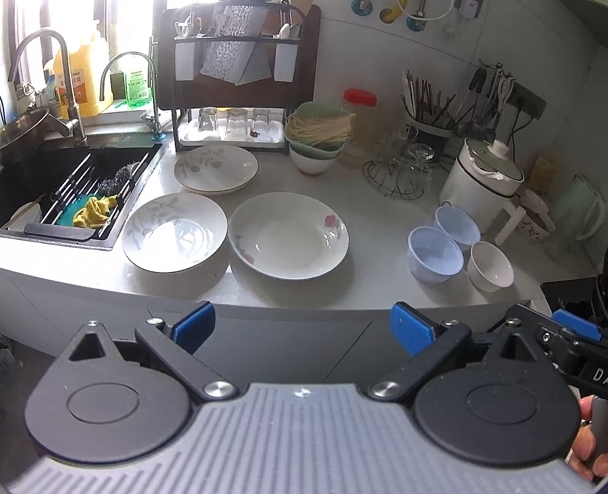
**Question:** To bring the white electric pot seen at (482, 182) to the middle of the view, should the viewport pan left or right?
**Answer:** right

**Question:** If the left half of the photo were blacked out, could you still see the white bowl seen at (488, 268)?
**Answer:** yes

